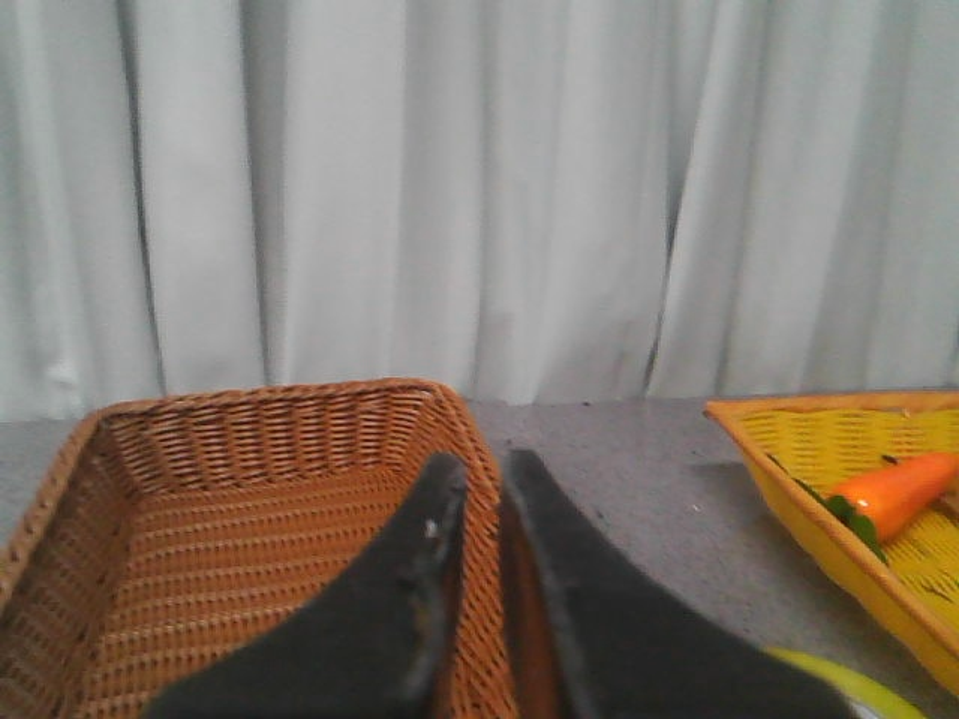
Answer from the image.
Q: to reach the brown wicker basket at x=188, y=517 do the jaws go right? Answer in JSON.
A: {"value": false}
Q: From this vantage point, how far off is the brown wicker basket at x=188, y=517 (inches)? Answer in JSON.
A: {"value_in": 18.2}
